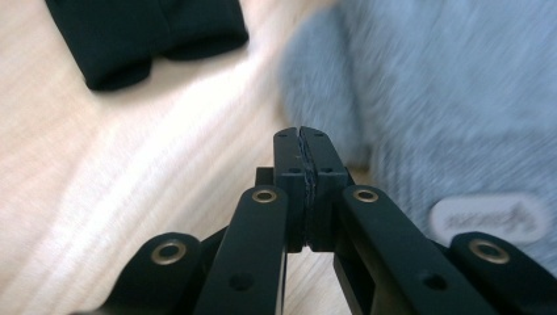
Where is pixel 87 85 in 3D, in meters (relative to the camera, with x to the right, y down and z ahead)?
(-0.090, -0.034, 0.133)

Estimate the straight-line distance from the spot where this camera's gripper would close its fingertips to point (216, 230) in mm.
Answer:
51

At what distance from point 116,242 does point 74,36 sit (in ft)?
0.32

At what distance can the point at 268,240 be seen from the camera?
61mm

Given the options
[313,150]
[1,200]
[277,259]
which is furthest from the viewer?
[1,200]

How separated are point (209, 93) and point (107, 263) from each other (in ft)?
0.29

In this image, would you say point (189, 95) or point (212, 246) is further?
point (189, 95)

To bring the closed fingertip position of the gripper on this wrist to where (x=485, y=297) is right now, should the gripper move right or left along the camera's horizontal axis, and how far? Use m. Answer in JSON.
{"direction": "right", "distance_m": 0.029}

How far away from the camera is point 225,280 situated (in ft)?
0.17

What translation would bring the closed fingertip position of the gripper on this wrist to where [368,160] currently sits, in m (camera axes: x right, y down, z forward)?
(0.035, 0.000, 0.032)

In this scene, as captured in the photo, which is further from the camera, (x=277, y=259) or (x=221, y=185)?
(x=221, y=185)

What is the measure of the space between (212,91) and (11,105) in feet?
0.30

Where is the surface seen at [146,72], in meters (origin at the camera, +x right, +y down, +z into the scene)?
(-0.067, -0.043, 0.144)

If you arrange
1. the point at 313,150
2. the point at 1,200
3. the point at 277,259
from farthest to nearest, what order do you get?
the point at 1,200, the point at 313,150, the point at 277,259

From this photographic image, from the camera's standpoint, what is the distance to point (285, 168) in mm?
87

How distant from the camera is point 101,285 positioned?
11.6 centimetres

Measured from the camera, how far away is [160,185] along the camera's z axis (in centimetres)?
13.1

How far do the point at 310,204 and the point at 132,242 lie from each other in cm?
8.4

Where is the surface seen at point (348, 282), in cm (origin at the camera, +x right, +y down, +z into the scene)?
(1.8, 3.3, 7.4)

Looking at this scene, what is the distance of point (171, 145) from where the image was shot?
13.6cm

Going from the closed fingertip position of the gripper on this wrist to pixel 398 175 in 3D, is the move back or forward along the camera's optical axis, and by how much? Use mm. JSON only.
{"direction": "forward", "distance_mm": 27}

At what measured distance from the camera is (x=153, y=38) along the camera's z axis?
0.434ft

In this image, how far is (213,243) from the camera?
2.75 inches

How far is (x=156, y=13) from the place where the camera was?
0.14 metres

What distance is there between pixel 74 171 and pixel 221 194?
67mm

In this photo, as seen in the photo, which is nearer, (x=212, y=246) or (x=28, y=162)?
(x=212, y=246)

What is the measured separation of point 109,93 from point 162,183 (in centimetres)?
5.3
